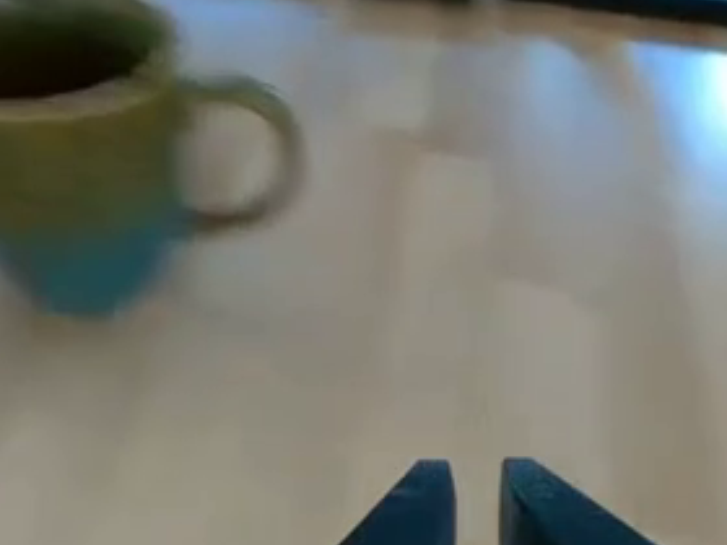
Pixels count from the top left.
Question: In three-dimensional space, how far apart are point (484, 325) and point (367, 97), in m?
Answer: 0.195 m

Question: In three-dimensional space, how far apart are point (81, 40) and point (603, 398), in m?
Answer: 0.262 m

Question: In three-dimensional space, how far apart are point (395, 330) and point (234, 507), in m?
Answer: 0.111 m

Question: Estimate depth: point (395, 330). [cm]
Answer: 37.0 cm

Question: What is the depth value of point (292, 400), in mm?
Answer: 337 mm

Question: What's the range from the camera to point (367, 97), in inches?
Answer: 20.3 in

